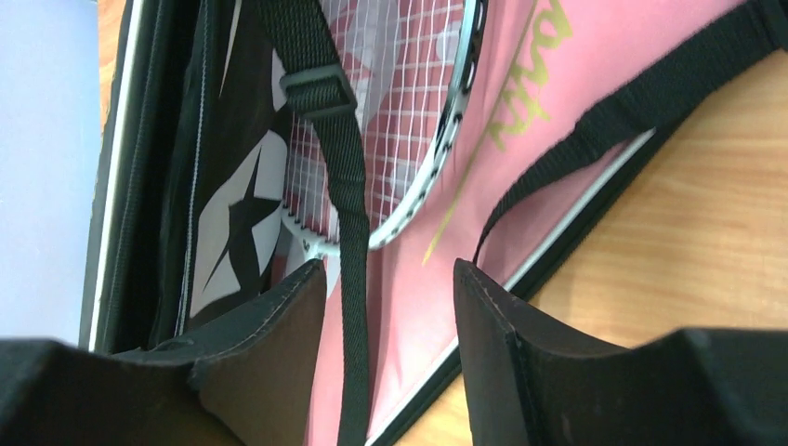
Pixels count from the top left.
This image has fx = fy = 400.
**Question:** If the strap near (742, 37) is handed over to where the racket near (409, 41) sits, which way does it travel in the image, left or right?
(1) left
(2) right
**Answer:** (1)

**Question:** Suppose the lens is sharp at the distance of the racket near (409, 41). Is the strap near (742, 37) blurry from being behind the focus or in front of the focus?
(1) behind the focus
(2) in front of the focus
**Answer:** (2)

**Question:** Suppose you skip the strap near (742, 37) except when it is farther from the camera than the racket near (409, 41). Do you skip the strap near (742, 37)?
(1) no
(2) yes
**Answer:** (2)

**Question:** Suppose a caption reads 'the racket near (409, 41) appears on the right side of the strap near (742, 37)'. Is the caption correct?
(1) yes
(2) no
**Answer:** (2)

